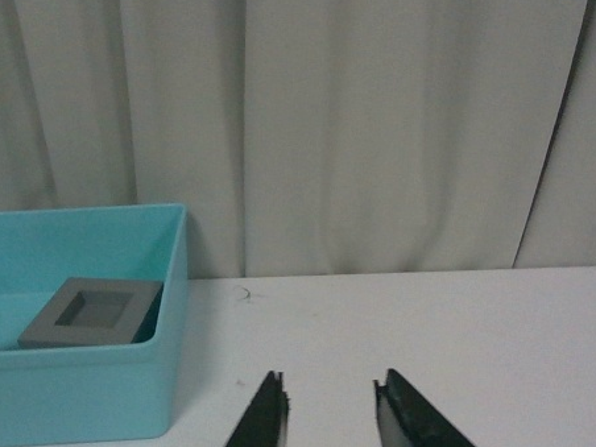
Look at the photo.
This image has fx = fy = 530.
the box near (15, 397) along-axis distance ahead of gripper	20 centimeters.
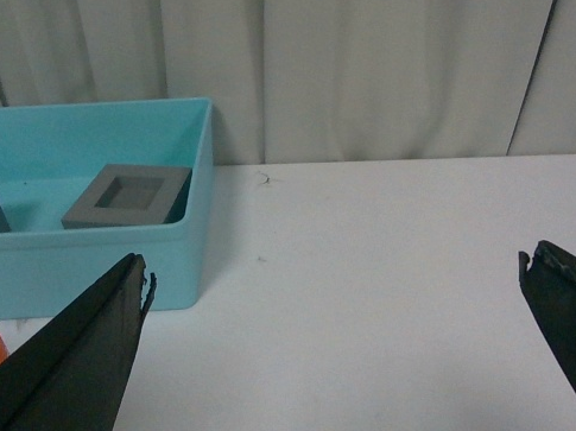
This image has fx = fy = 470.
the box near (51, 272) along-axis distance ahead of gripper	20 centimeters.
